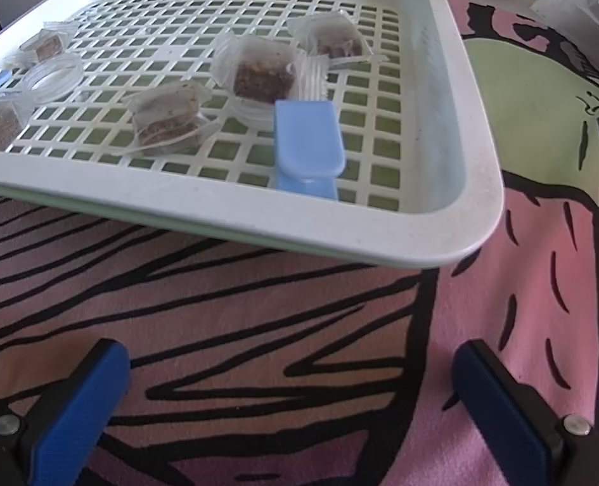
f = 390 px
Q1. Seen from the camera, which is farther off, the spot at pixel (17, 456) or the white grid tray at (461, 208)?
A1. The white grid tray at (461, 208) is further.

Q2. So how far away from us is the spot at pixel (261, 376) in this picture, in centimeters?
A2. 11 centimeters, roughly.

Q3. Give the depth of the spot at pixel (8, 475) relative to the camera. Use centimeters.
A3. The depth is 5 centimeters.

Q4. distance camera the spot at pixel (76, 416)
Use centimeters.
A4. It's 7 centimeters away.

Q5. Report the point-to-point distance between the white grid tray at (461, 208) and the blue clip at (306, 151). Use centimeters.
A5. About 5 centimeters, straight-line.

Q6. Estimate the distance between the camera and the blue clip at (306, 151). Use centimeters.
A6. That's 11 centimeters.

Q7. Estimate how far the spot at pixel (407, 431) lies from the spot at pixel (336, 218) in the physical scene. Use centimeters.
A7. Around 6 centimeters, point to point.

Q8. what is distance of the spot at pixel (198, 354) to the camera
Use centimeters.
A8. That's 11 centimeters.

